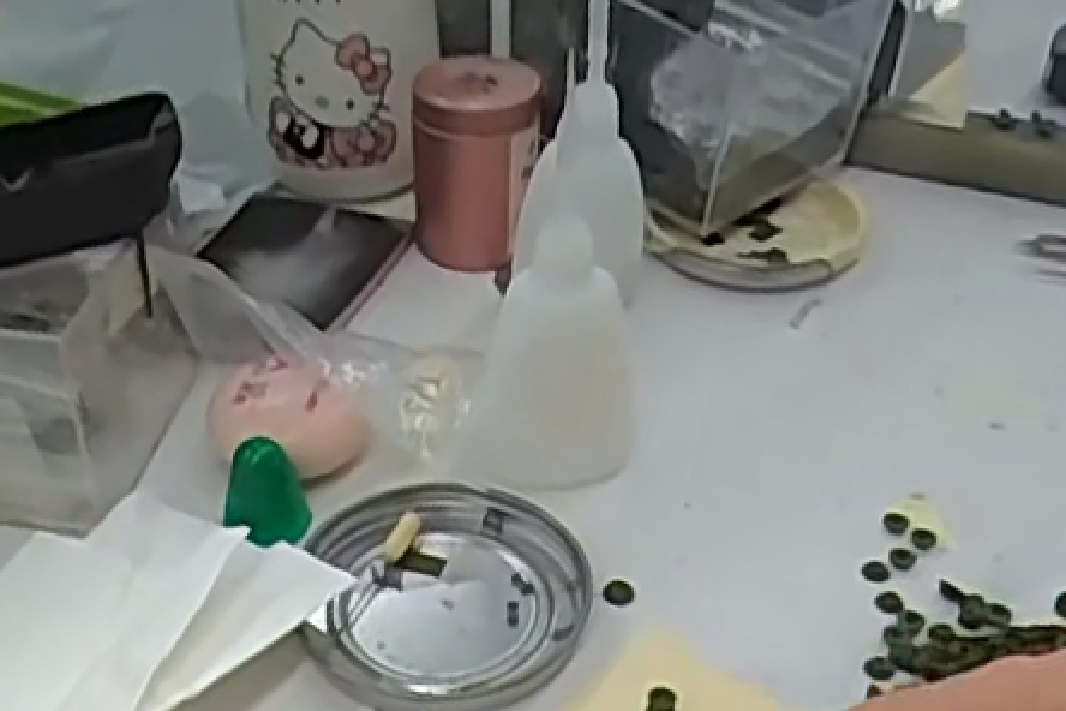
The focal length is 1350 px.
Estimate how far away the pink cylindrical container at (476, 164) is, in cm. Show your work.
Opposite edges: (478, 55), (469, 272)
Actual span ≈ 7.8 cm
Span in pixels = sqrt((478 - 469)^2 + (272 - 55)^2) = 217 px
Distance = focal length * actual span / span in pixels = 1350 * 7.8 / 217 = 48.5 cm
